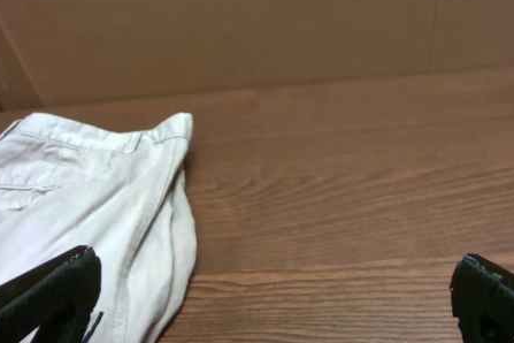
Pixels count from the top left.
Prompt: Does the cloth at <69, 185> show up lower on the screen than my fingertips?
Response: No.

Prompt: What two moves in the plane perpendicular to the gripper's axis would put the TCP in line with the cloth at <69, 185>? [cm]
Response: Go 18.7cm left and 11.3cm down.

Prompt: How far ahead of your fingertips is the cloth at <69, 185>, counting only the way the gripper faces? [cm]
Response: 20.7cm forward.

